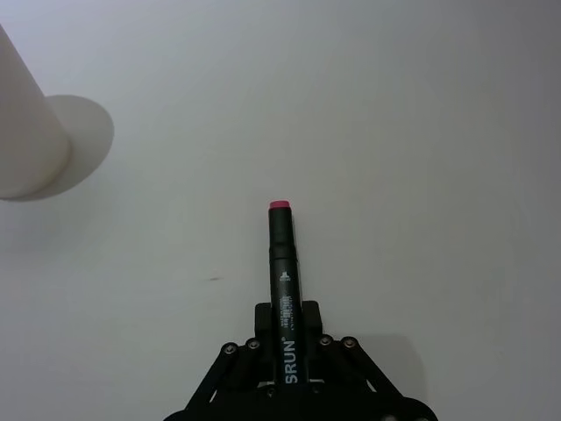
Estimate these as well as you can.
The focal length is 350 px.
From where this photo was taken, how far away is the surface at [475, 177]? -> The depth is 10.6 in.
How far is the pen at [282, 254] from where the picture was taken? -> 7.1 in from the camera.
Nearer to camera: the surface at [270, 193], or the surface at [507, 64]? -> The surface at [270, 193].
